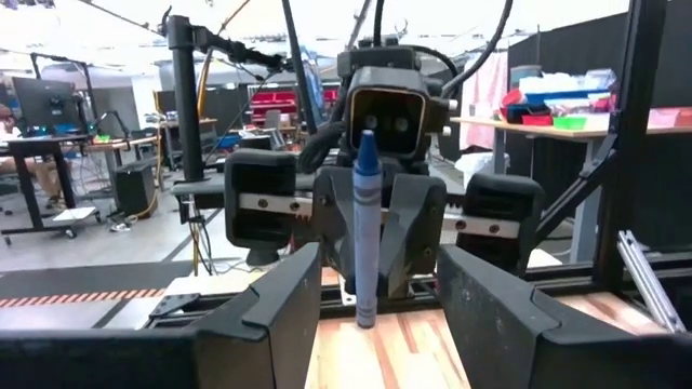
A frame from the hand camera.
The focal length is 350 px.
aim check on the blue crayon, tolerance 3 centimetres
Reply YES or NO.
=> YES.
Tell me the along-axis distance from the gripper's tips to the blue crayon.
=> 0.6 centimetres.
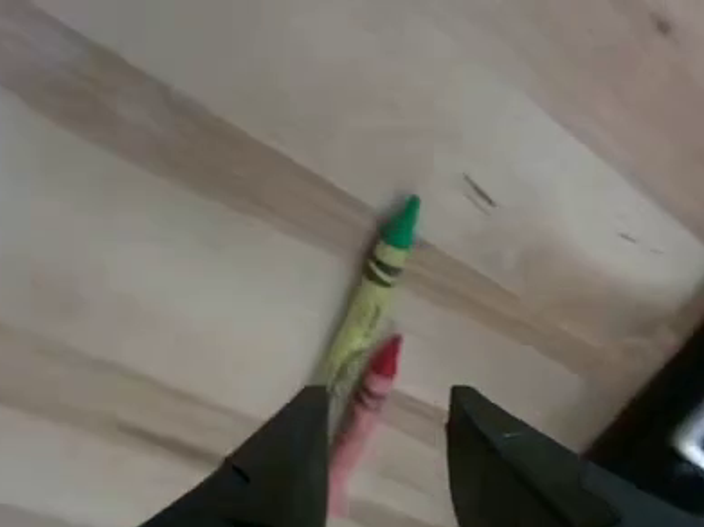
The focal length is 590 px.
Tell me the along-axis distance from the gripper's tips to the red crayon near <364, 409>.
=> 6.1 centimetres.
